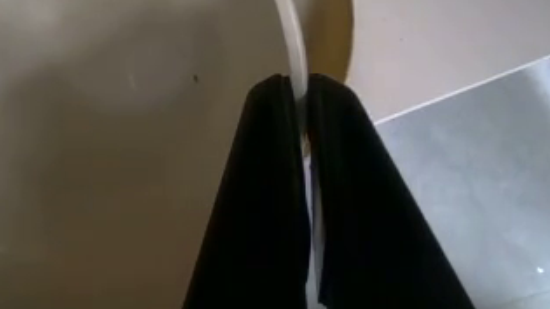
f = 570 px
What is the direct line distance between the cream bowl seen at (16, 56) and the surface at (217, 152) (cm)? 7.8 cm.
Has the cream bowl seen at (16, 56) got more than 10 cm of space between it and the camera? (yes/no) Yes.
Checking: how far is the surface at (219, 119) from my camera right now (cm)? 17.4 cm.
